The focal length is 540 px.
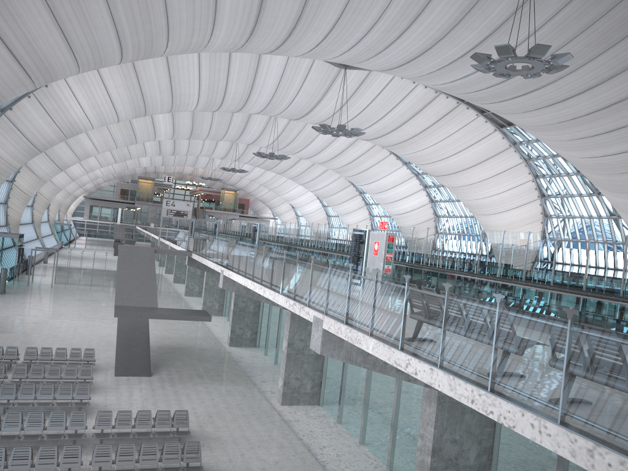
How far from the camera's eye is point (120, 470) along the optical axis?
12999 mm

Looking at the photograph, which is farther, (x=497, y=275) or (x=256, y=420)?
(x=256, y=420)

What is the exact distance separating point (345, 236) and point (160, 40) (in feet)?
40.9

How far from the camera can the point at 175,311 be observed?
70.7 ft

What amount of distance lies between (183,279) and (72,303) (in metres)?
20.6

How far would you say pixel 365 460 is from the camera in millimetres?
16428

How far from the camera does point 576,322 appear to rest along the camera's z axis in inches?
191

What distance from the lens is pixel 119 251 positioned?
26.0 metres

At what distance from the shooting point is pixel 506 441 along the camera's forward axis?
11.6 metres

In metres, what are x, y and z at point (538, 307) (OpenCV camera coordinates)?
(2.18, 0.70, 5.29)

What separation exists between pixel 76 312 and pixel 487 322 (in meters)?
33.8

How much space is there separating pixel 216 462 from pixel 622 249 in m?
11.5

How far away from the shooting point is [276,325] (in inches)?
1090

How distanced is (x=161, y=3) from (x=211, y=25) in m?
3.04

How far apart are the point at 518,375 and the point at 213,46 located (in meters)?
26.2

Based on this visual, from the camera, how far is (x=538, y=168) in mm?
48433

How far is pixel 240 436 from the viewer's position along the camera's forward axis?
1693 centimetres

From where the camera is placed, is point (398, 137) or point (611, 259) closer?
point (611, 259)

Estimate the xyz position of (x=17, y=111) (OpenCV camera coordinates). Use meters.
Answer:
(-19.60, -8.21, 35.94)

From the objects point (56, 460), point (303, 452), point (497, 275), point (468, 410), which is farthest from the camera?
point (303, 452)

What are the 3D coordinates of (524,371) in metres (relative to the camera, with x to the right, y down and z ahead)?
(2.08, 1.34, 5.37)

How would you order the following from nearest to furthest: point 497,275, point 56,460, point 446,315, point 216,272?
point 446,315, point 56,460, point 497,275, point 216,272

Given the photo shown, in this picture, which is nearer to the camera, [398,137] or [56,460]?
[56,460]
